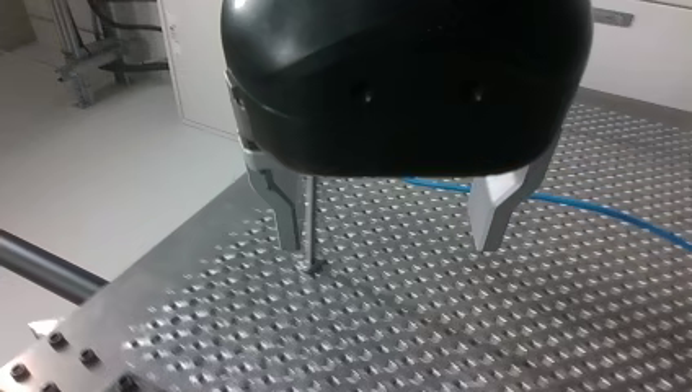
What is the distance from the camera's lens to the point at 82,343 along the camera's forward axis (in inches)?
14.20

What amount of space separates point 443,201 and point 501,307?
14.1cm

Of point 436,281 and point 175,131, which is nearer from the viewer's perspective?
point 436,281

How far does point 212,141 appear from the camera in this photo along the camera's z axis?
1.892m

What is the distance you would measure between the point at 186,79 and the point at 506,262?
1623 mm

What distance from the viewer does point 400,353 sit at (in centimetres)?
36.9

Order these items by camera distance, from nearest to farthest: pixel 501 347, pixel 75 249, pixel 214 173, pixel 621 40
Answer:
1. pixel 501 347
2. pixel 621 40
3. pixel 75 249
4. pixel 214 173

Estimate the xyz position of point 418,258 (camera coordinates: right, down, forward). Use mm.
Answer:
(62, 47, 448)

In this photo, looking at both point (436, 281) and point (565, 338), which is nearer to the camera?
point (565, 338)

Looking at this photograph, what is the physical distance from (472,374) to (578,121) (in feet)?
1.463

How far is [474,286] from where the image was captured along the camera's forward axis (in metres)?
0.425

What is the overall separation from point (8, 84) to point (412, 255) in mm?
2383

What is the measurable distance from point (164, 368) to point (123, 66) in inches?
82.08

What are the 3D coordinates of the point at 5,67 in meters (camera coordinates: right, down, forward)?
(-1.587, -0.641, 2.286)

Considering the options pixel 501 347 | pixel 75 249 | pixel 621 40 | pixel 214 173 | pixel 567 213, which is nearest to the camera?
pixel 501 347

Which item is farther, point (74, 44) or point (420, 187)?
point (74, 44)

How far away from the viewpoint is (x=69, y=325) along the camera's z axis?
0.372m

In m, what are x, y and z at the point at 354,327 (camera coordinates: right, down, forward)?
(0.004, 0.094, 0.387)

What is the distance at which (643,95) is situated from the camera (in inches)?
44.08

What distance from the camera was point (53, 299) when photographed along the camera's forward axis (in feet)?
4.318

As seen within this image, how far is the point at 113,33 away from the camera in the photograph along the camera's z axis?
6.818 ft

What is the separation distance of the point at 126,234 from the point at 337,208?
1190mm

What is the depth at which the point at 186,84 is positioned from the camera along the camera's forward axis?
1821 millimetres
